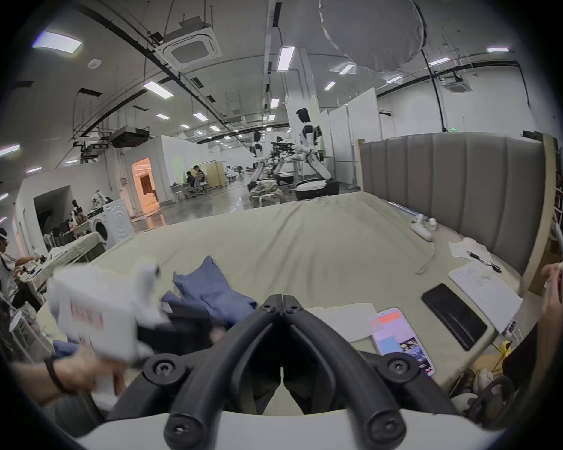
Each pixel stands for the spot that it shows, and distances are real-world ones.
Query: How far is the point at 212,255 to the point at 389,310?
Result: approximately 548 mm
Query: Now find how far the point at 383,341 is from the point at 364,177.
Result: approximately 1083 mm
Query: Depth of the point at 165,182 from the viewer?
Result: approximately 6092 mm
Query: Range to the point at 364,177?
Result: approximately 1056 mm
Query: what is distance of the point at 389,310 to the camera
Result: approximately 244 mm
Query: In terms of depth, which comes first from the camera: the point at 157,114 or the point at 383,341?
Result: the point at 383,341
Query: Compare the depth of the point at 212,255 and the point at 184,188. Which is farther?
Result: the point at 184,188
